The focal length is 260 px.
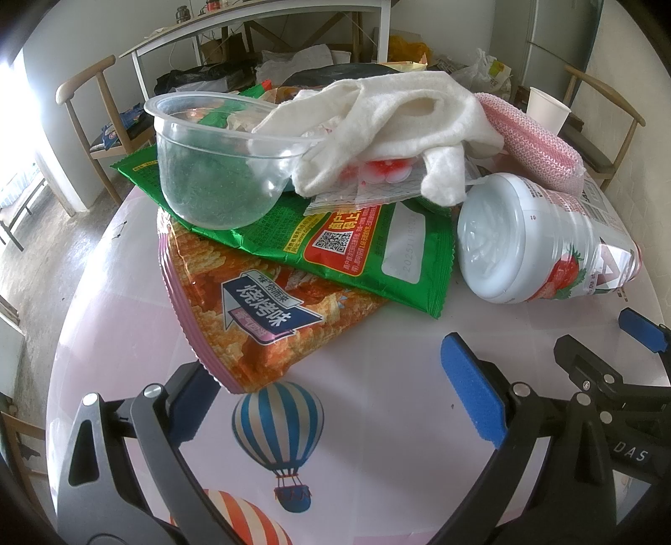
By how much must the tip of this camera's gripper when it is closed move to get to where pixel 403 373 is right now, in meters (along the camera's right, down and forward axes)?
(0.045, 0.036, 0.030)

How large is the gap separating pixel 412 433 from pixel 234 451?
0.115m

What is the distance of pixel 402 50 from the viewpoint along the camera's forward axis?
115.2cm

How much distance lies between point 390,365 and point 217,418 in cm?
12.4

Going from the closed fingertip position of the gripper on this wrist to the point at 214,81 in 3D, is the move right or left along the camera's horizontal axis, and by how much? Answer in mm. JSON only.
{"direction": "left", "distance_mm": 546}

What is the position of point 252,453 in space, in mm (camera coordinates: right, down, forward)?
(-53, 117, 126)

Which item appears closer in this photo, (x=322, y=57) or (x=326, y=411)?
(x=326, y=411)

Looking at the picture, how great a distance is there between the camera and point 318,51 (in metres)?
1.010

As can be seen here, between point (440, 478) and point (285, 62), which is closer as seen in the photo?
point (440, 478)

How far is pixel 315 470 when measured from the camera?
0.122 metres

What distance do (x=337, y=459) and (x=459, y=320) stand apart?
0.135 m

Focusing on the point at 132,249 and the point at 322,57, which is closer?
the point at 132,249

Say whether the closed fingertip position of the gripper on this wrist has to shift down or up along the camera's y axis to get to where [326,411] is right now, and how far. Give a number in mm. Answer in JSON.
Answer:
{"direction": "down", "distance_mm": 55}

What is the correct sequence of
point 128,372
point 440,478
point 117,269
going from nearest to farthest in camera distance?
1. point 440,478
2. point 128,372
3. point 117,269

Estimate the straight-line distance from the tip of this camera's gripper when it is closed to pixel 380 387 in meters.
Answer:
0.057

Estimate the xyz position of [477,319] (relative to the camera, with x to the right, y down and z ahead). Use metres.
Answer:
(0.114, 0.041, 0.183)

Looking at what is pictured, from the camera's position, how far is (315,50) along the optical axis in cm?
100.3

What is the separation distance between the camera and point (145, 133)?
567 millimetres

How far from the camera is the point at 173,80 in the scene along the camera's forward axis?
78.2 cm

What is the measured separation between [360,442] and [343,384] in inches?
1.63

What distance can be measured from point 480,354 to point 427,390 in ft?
0.173

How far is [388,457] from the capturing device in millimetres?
126

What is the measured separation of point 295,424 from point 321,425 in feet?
0.054

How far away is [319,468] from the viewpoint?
123 mm

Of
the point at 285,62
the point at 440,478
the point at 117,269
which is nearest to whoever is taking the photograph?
the point at 440,478

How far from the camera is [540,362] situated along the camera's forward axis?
155mm

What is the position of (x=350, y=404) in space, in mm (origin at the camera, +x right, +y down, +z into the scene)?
(9, 87, 148)
